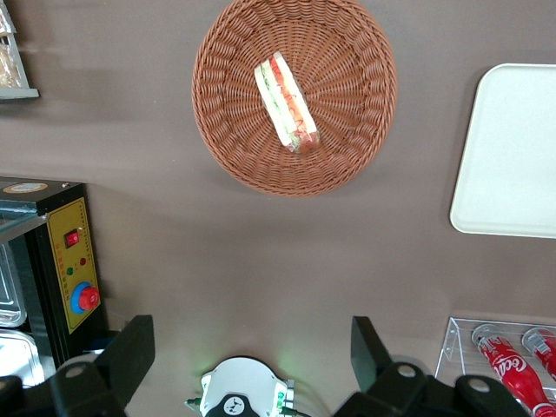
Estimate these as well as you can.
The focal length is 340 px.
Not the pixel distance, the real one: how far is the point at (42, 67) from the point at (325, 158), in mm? around 487 mm
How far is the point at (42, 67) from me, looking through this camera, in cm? around 54.8 cm
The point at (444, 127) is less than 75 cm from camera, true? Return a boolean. true
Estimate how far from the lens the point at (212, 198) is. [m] around 0.603 m
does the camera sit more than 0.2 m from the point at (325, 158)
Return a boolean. true
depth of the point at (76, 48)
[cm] around 53.3 cm
